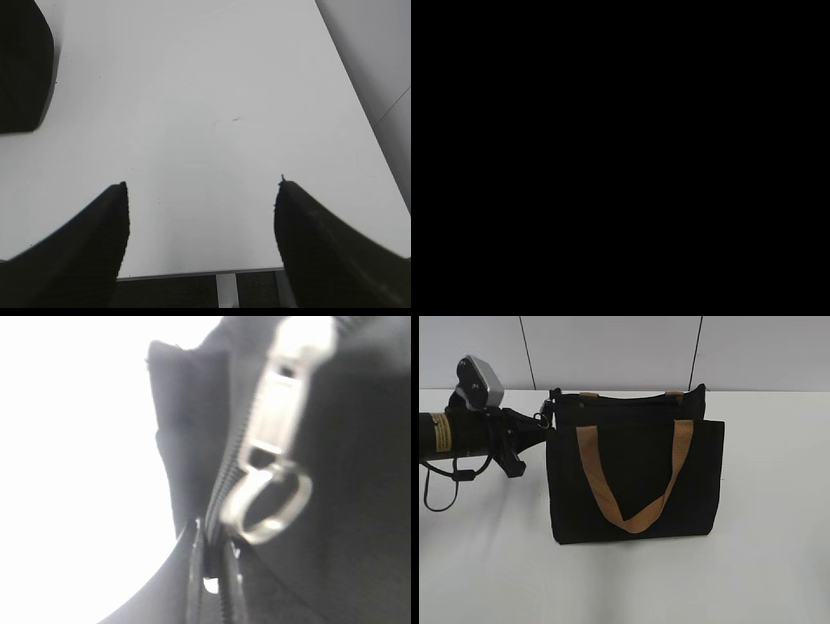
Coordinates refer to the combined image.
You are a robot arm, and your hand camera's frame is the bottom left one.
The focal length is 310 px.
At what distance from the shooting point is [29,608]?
242 millimetres
